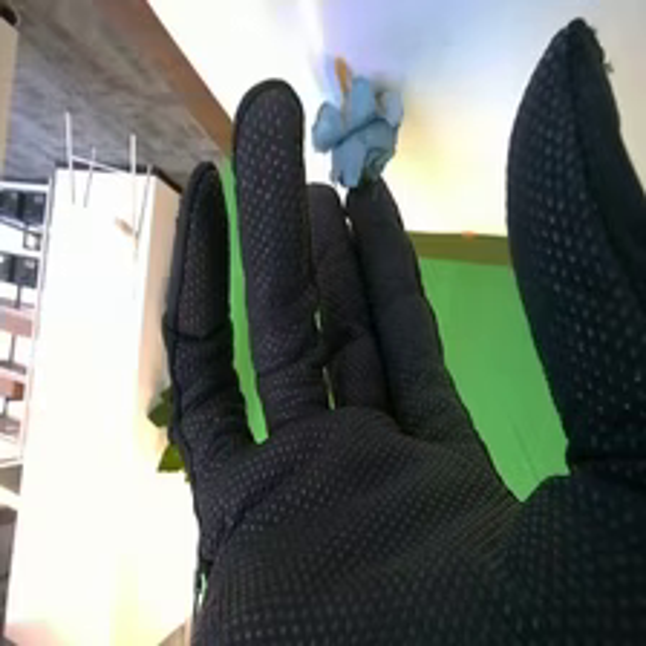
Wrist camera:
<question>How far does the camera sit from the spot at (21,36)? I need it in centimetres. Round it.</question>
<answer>180 centimetres</answer>
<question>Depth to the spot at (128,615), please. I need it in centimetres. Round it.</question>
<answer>296 centimetres</answer>
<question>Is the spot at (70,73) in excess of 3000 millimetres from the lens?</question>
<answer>no</answer>
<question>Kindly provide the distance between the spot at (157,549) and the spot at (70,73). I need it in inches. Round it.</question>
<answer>97 inches</answer>
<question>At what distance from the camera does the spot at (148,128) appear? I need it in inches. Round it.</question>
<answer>95 inches</answer>
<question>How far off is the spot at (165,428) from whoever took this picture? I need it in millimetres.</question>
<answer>3194 millimetres</answer>
